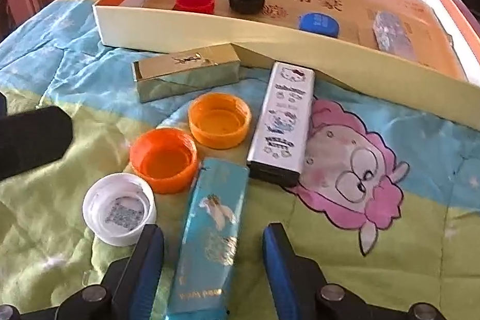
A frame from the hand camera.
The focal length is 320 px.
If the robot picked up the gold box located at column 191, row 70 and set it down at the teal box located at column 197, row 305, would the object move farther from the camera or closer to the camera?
closer

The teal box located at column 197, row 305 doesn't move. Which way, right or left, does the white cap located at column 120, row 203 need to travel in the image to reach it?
right

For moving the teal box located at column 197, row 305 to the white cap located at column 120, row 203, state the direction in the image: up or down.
up

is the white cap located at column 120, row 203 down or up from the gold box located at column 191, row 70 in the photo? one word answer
down

